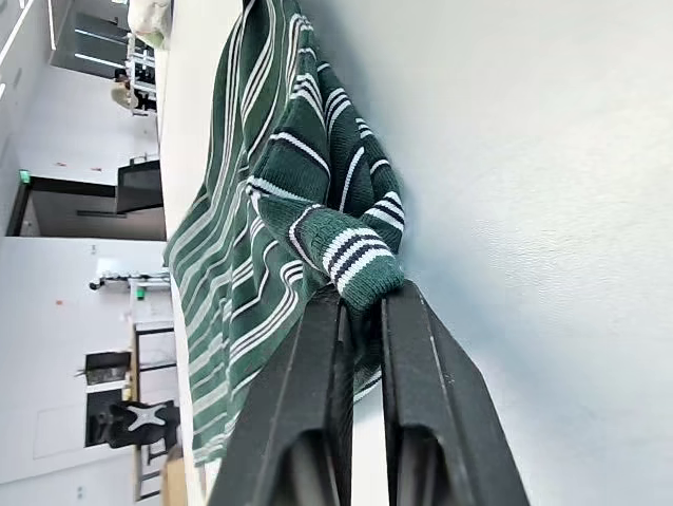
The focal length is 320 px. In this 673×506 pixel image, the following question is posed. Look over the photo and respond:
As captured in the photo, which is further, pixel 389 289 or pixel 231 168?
pixel 231 168

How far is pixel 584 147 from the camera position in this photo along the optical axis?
7.5cm

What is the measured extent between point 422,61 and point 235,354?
16.3 cm

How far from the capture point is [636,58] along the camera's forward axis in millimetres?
69

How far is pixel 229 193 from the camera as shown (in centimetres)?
25.2

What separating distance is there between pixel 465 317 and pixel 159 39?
2.647 feet

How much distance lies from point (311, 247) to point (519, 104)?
0.226ft

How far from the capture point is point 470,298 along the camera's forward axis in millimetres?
93

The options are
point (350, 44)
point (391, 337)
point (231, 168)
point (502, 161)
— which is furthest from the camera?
point (231, 168)

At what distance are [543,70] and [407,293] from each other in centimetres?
6.8

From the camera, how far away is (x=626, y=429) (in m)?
0.065

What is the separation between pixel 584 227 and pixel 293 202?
0.272 ft

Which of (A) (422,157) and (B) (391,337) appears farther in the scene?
(A) (422,157)

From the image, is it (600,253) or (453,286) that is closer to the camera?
(600,253)

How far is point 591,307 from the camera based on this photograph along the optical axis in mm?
72

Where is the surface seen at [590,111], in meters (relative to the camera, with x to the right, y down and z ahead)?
(0.060, -0.033, 0.075)

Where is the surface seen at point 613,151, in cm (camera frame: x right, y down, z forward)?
(6.2, -2.3, 7.1)

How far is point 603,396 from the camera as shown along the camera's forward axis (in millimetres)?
69

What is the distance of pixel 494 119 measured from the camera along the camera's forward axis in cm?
9.3

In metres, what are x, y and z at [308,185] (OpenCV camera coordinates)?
(-0.010, -0.025, 0.120)

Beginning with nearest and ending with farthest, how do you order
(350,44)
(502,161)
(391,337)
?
(391,337), (502,161), (350,44)

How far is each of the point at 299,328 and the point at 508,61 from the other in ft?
0.303

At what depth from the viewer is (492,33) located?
0.096 meters
